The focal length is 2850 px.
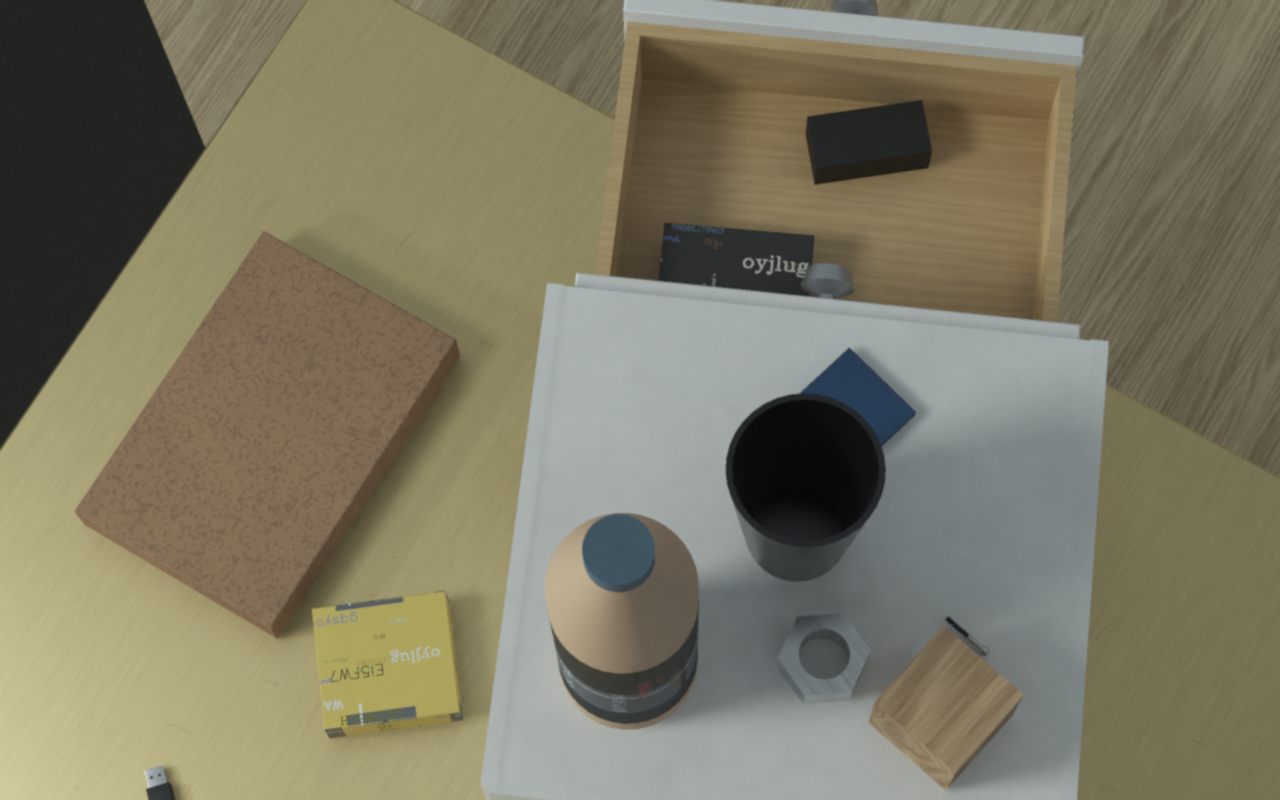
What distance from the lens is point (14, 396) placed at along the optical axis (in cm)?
250.1

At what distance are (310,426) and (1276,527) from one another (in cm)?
62.9

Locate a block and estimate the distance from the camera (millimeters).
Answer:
(868, 142), 1607 millimeters

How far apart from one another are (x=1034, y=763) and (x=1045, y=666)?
0.048 meters

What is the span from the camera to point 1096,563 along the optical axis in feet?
6.034

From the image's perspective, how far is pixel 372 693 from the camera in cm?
179.2

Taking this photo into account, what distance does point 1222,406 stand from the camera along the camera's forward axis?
2843 mm

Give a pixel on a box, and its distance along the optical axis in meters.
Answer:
(387, 664), 1.798 meters

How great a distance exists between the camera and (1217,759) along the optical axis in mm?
1799

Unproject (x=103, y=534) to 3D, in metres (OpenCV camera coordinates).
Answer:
(-0.348, 0.087, 1.847)

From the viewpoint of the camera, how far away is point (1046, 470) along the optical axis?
139.6cm

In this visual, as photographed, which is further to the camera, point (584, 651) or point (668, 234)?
point (668, 234)

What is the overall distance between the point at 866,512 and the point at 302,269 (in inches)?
27.13

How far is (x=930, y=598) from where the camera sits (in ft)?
4.519

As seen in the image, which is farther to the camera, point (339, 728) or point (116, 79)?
point (116, 79)

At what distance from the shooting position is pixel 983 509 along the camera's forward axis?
1391mm

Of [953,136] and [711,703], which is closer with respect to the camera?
[711,703]

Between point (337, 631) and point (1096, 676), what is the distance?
484 mm

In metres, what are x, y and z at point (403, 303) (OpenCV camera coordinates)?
(-0.158, -0.064, 1.900)
